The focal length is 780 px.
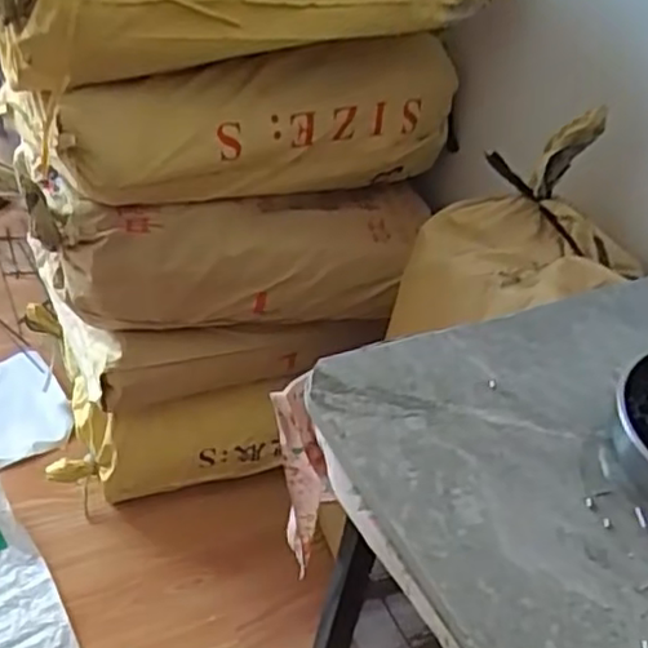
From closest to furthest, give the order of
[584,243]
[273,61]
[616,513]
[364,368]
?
[616,513]
[364,368]
[584,243]
[273,61]

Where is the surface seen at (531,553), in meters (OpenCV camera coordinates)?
(0.097, 0.111, 0.381)

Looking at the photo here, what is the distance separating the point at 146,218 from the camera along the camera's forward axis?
1086 mm

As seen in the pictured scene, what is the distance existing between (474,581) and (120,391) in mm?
900

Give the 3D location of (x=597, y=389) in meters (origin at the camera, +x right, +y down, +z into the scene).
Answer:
(0.155, 0.041, 0.482)

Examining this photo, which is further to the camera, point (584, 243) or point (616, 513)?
point (584, 243)

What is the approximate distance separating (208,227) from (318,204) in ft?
0.69

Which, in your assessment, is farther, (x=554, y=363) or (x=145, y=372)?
(x=145, y=372)

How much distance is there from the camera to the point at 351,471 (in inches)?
16.19

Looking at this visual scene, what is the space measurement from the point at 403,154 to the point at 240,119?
0.32 metres

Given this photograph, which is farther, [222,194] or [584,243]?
[222,194]

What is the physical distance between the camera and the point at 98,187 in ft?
3.39

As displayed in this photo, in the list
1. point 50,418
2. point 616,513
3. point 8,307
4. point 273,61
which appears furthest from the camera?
point 8,307

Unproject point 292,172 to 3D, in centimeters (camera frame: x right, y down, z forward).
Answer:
(-5.6, -22.2, 120.7)

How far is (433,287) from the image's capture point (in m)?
1.00

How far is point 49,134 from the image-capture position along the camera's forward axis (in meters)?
1.00

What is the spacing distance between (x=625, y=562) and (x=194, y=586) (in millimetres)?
972

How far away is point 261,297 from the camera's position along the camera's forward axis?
1.23 meters

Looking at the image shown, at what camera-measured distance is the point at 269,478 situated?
1403 millimetres

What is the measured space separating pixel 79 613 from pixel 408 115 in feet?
3.08

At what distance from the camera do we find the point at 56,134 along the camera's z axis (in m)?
0.98

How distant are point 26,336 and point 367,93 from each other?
93.6 cm

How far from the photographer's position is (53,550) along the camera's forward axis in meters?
1.23
